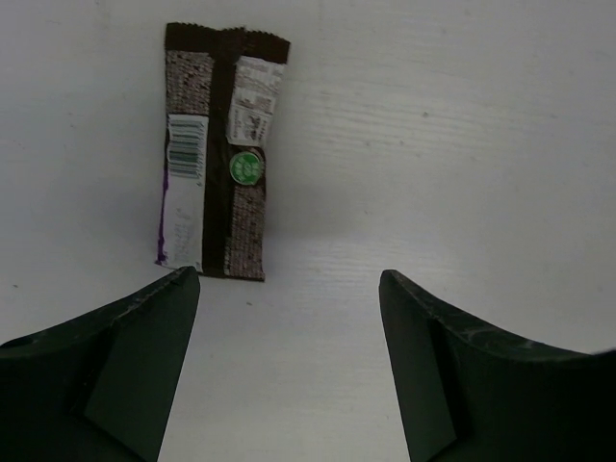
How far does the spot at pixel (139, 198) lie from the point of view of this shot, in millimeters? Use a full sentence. By my estimate, the spot at pixel (139, 198) is 208 mm from the camera.
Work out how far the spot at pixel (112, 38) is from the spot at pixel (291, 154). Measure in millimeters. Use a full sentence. A string stretched from the spot at pixel (112, 38) to the spot at pixel (291, 154) would measure 107 mm.
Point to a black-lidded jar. This image doesn't seem to have a black-lidded jar in it.
